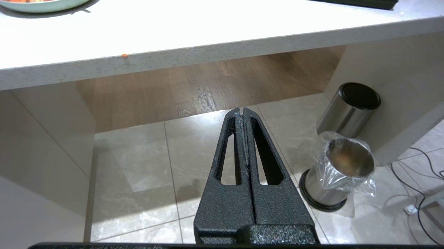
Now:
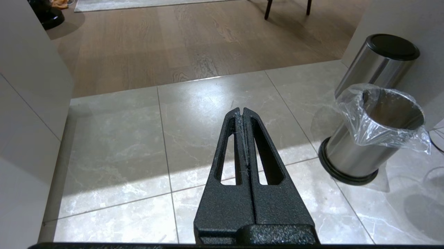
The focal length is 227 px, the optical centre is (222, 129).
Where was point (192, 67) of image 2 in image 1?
[194, 102]
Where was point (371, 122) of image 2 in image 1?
[333, 170]
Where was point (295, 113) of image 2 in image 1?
[281, 147]
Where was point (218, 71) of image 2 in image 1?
[216, 105]
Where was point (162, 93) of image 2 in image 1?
[169, 128]
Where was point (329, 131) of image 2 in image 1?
[309, 163]
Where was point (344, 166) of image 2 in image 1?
[318, 196]
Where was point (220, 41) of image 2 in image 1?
[218, 75]
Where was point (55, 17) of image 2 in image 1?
hidden
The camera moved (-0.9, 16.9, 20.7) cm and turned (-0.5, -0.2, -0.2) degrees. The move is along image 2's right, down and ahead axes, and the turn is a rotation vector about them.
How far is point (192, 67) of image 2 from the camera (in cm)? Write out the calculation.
Match in image 1: (194, 102)
Lens distortion: small
Corrected for the turn = (194, 102) rotated by (0.5, 0.2, 0.2) degrees = (195, 100)
Shift in y = 100 − 67 = 33 px
Pixels from centre = 100 − 129 = -29 px
Depth = (focal length × move down − pixels from centre × move ahead) ÷ shift = (227 × 16.9 − (-29) × 20.7) ÷ 33 = (3836.3 − (-600.3)) ÷ 33 = 4436.6 ÷ 33 = 134.4 cm
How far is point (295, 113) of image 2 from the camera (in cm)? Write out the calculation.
Match in image 1: (281, 147)
Lens distortion: small
Corrected for the turn = (281, 147) rotated by (0.5, 0.2, 0.2) degrees = (282, 145)
Shift in y = 145 − 113 = 32 px
Pixels from centre = 145 − 129 = 16 px
Depth = (focal length × move down − pixels from centre × move ahead) ÷ shift = (227 × 16.9 − 16 × 20.7) ÷ 32 = (3836.3 − 331.2) ÷ 32 = 3505.1 ÷ 32 = 109.5 cm
